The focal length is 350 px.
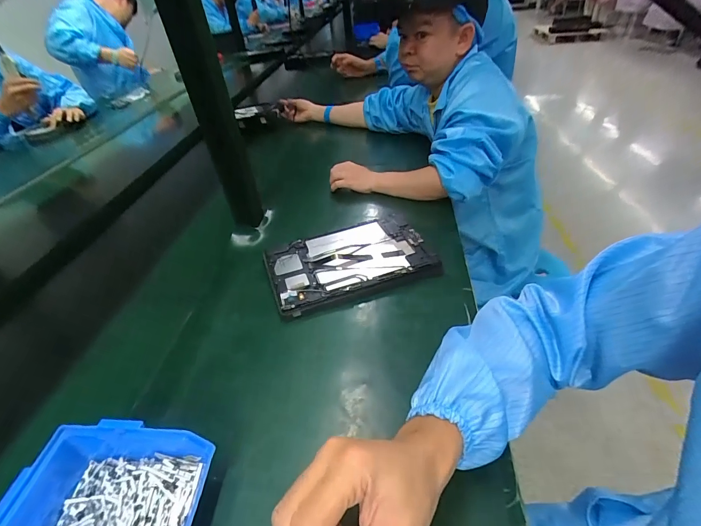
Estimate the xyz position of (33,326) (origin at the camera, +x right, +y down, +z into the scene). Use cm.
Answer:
(-69.5, 14.0, 77.5)

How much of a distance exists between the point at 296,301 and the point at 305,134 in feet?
2.213

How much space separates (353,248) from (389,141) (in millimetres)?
484

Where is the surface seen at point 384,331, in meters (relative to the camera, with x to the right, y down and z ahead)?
(0.043, 0.087, 0.451)

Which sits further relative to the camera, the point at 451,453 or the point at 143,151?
the point at 143,151

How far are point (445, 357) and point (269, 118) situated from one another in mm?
901

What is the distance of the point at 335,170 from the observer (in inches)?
27.84

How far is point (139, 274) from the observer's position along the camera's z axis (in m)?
0.864

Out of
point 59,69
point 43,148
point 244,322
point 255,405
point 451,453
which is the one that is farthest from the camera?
point 59,69

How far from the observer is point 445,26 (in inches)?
24.70

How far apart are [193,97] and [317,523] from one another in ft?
1.698

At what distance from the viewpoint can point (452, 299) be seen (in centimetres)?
48.6

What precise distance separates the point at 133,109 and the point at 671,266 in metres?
1.680

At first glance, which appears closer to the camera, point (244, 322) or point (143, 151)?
point (244, 322)

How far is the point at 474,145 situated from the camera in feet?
1.992

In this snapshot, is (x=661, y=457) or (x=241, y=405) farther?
(x=661, y=457)

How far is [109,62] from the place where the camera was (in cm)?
164.4

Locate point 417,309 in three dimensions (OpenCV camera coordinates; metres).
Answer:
(0.090, 0.062, 0.474)

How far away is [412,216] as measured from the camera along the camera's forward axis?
0.630 metres

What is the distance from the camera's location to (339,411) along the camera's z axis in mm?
375

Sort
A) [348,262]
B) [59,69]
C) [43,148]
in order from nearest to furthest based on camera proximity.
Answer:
[348,262] → [43,148] → [59,69]

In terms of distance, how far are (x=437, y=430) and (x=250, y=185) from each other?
50.9 centimetres

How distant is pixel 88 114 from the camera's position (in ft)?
4.301
